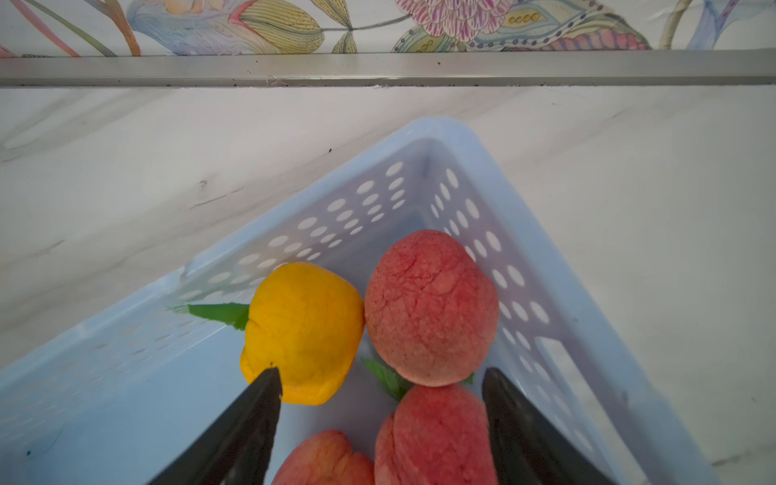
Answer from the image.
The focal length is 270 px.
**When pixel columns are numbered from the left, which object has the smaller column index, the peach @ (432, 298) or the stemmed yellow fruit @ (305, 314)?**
the stemmed yellow fruit

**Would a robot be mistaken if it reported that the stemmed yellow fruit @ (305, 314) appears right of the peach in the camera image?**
yes

